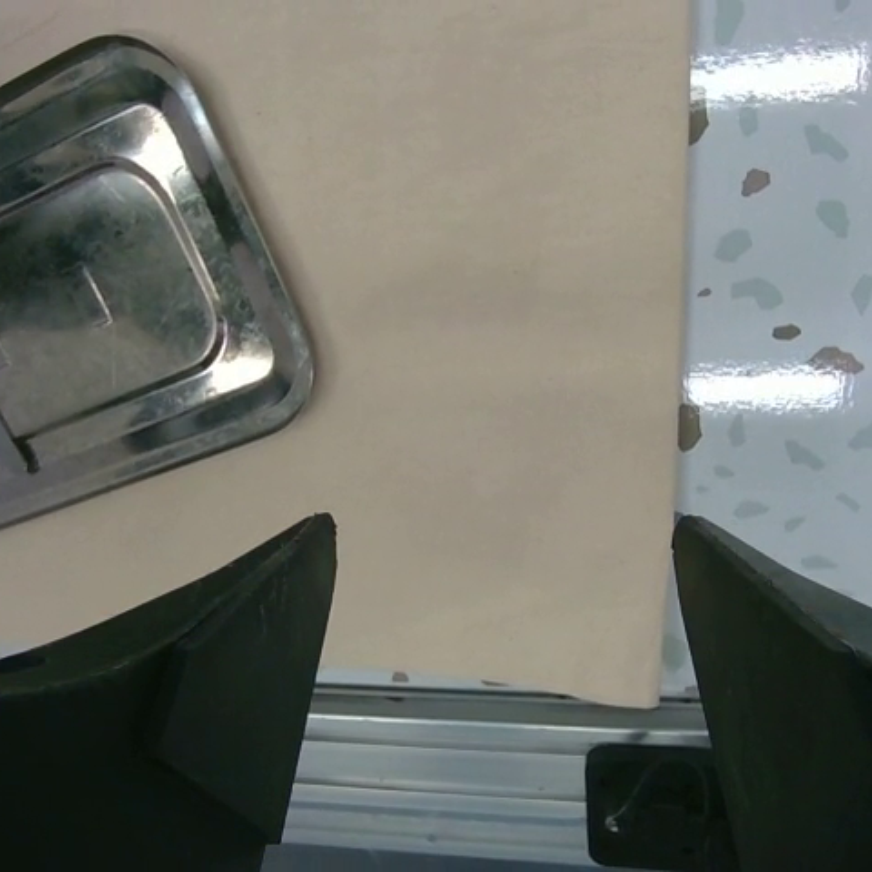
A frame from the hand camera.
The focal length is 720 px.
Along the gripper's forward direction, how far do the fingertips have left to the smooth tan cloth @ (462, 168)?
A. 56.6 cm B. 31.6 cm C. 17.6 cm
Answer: C
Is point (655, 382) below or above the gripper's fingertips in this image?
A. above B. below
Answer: A
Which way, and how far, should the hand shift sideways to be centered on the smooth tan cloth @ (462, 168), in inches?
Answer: 0.7 in left
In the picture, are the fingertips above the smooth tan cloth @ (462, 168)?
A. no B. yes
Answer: A
